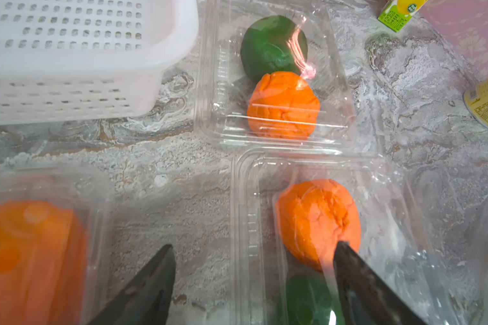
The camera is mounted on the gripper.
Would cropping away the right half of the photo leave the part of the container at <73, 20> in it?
Yes.

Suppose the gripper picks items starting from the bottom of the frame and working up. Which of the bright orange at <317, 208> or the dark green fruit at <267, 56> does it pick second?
The dark green fruit.

